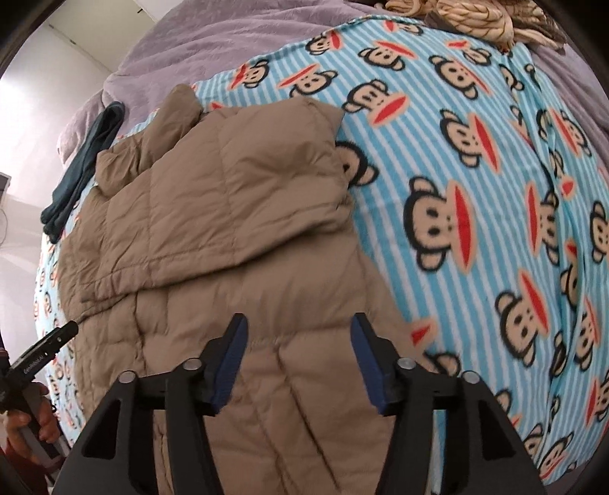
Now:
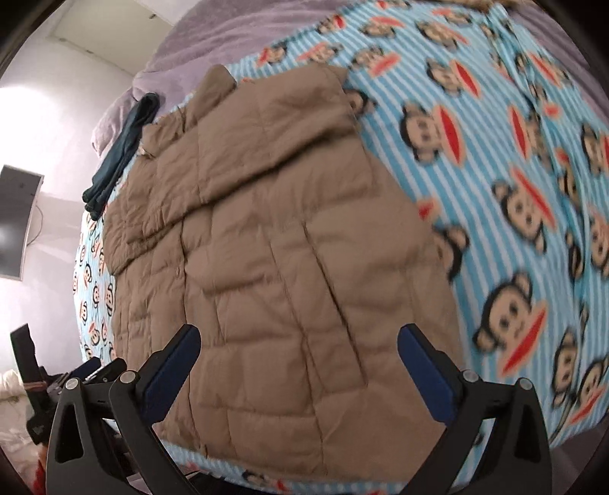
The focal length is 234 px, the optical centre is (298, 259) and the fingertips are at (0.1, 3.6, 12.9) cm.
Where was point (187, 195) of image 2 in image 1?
[138, 271]
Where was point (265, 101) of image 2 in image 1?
[232, 157]
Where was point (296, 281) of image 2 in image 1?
[268, 410]
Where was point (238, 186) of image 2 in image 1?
[196, 277]
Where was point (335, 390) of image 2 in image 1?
out of view
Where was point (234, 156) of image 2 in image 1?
[189, 235]
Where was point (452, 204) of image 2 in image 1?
[451, 325]
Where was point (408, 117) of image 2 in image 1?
[417, 199]
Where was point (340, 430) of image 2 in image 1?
out of view
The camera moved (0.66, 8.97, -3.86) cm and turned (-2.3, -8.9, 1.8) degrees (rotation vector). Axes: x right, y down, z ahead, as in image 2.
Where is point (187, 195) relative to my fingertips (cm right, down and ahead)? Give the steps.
In image 1: (138, 271)
Lens distortion: too large to triangulate
Estimated depth ≈ 26.8 cm
Right of the camera ≈ -14.2 cm
Down from the camera ≈ -8.2 cm
Offset = (right, down, depth) - fingertips = (-14.2, -8.2, 26.8) - (0.1, 3.6, 12.9) = (-14.3, -11.8, 13.9) cm
Between the fingers? no
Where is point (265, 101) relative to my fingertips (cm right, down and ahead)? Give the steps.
In image 1: (232, 157)
Lens distortion: too large to triangulate
Estimated depth ≈ 23.7 cm
Right of the camera ≈ -4.0 cm
Down from the camera ≈ -19.3 cm
Offset = (right, down, depth) - fingertips = (-4.0, -19.3, 23.7) - (0.1, 3.6, 12.9) = (-4.1, -22.9, 10.8) cm
Between the fingers? no
